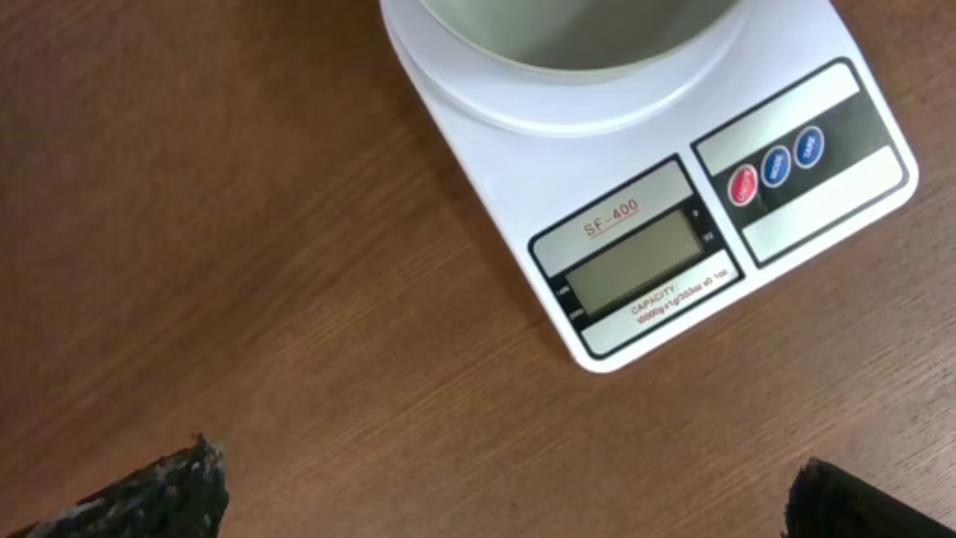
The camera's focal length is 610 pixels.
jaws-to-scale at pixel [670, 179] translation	60 millimetres to the right; 3 millimetres up; 154 millimetres forward.
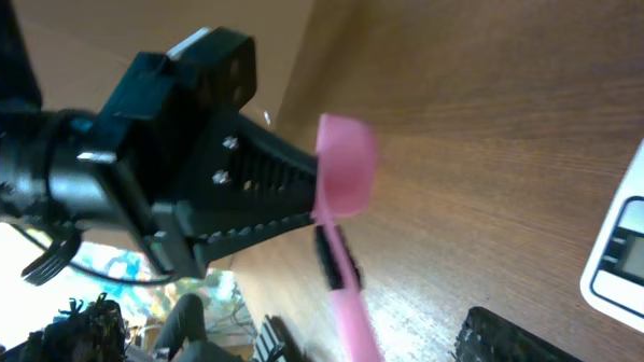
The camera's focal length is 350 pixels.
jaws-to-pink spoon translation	20 millimetres to the right; 30 millimetres up; 66 millimetres forward.
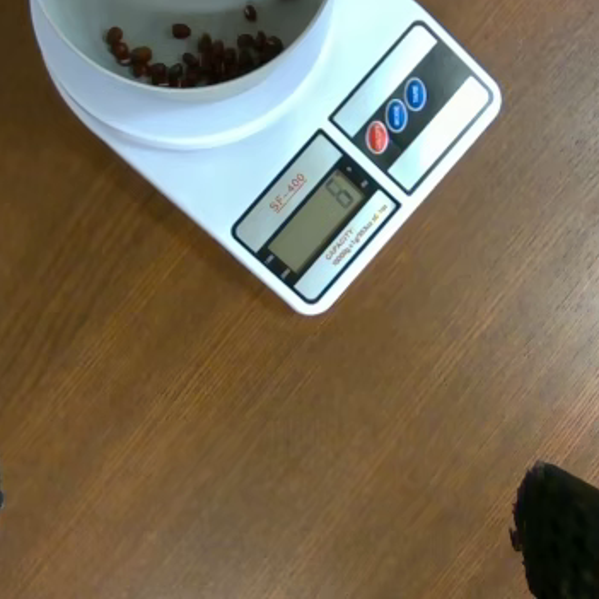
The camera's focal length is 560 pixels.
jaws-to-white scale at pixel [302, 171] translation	18 millimetres to the right; 6 millimetres up; 198 millimetres forward.
